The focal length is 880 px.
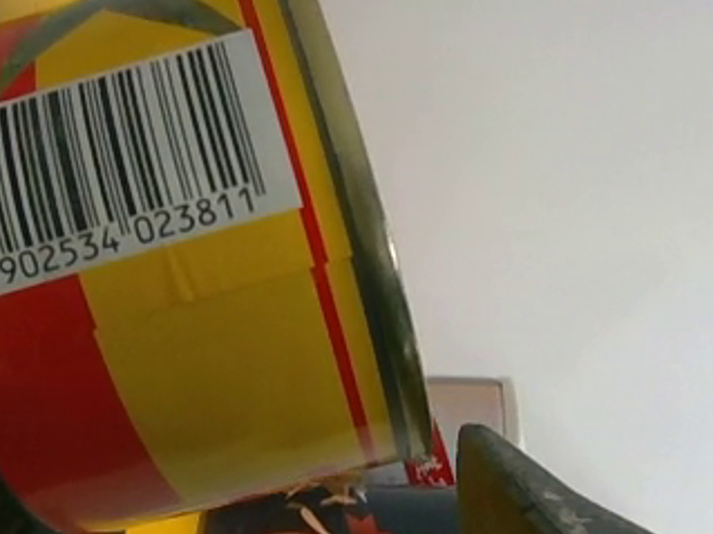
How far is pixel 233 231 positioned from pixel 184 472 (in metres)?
0.028

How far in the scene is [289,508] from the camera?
0.296 metres

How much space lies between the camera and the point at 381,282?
0.088 m

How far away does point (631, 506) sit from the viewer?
606mm

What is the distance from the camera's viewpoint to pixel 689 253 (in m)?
0.478

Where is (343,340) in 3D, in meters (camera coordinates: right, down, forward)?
(-0.001, 0.008, 0.089)

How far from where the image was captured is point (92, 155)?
87 millimetres

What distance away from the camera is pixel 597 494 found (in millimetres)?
598

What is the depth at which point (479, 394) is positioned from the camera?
1.236 feet

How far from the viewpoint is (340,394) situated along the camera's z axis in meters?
0.091

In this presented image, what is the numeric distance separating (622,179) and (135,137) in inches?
15.71

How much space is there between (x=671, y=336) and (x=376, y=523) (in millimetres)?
283

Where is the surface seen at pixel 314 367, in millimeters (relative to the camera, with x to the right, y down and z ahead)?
(-4, 10, 89)

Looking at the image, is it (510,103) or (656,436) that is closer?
(510,103)

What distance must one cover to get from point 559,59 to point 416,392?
0.352m

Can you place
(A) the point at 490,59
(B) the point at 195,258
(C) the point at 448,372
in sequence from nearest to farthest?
1. (B) the point at 195,258
2. (A) the point at 490,59
3. (C) the point at 448,372

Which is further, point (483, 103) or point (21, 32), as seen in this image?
point (483, 103)

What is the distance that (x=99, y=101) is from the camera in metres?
0.089

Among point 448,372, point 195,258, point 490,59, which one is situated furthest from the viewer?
point 448,372

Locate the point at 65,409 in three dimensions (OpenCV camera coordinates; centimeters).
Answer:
(-3.0, 1.5, 8.6)

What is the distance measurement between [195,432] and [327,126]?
34mm

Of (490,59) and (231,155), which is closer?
(231,155)
